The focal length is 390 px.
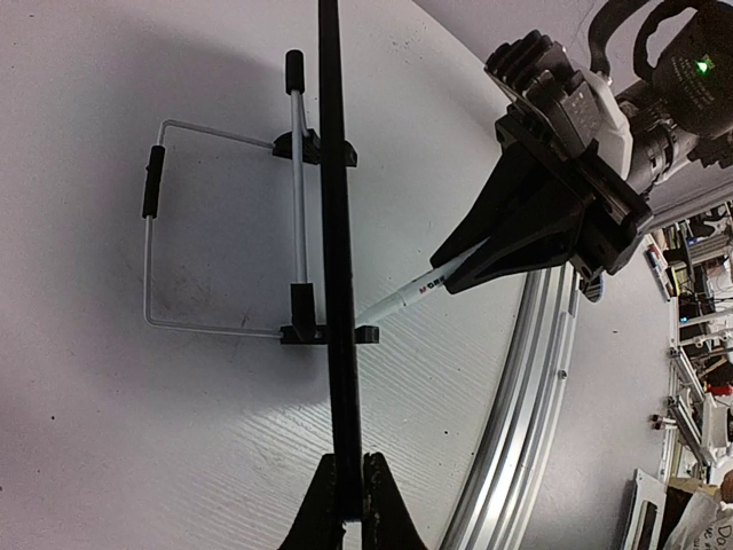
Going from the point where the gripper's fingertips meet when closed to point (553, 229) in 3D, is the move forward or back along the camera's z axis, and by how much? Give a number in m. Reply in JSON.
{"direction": "forward", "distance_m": 0.080}

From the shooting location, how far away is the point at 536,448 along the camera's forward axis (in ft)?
1.169

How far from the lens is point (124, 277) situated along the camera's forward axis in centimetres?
23.3

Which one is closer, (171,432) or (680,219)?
(171,432)

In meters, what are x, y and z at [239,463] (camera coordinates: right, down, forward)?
(-0.079, 0.133, 0.235)

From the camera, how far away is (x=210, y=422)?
0.771ft

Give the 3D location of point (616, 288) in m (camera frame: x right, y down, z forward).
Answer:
(0.439, 0.034, 0.559)

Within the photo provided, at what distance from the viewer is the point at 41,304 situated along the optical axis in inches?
7.82

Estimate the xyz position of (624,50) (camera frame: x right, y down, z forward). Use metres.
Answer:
(0.442, -0.357, 0.469)

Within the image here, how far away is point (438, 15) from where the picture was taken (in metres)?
0.551

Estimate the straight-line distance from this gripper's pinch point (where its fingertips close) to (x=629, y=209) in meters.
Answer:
0.167

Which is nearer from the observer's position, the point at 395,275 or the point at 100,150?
the point at 100,150

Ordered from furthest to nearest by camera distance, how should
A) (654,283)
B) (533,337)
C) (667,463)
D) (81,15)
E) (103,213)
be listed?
(654,283) > (667,463) > (533,337) > (81,15) > (103,213)

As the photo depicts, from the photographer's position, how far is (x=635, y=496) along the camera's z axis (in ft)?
1.424

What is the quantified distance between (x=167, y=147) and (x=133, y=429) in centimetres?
21.0

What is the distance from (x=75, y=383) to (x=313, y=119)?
29.1cm

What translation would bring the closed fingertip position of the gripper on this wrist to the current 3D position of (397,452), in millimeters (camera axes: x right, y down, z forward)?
(33, 99, 201)

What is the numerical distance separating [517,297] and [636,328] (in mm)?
354

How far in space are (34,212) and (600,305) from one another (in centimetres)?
67.5

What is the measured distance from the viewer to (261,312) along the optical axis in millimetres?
276

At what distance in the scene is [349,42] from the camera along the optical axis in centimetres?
41.6

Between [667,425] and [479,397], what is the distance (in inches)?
21.99

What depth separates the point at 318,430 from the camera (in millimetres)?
270

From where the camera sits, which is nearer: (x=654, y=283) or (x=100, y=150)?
(x=100, y=150)

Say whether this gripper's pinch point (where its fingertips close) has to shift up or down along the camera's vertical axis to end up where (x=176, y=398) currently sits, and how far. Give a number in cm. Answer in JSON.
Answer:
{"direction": "down", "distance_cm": 3.4}

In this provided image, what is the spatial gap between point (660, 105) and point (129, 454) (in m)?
0.380

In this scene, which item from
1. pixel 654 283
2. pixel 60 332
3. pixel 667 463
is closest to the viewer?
pixel 60 332
